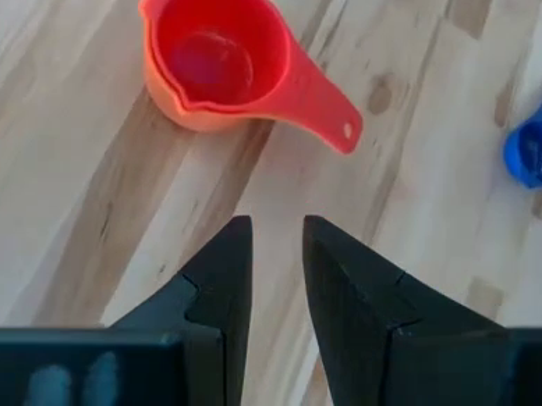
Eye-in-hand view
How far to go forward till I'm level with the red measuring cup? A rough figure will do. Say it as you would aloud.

Eight inches.

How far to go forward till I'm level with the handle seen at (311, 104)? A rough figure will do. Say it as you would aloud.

Six inches.

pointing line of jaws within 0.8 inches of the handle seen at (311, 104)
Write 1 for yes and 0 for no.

0

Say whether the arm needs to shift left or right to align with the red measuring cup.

Left.

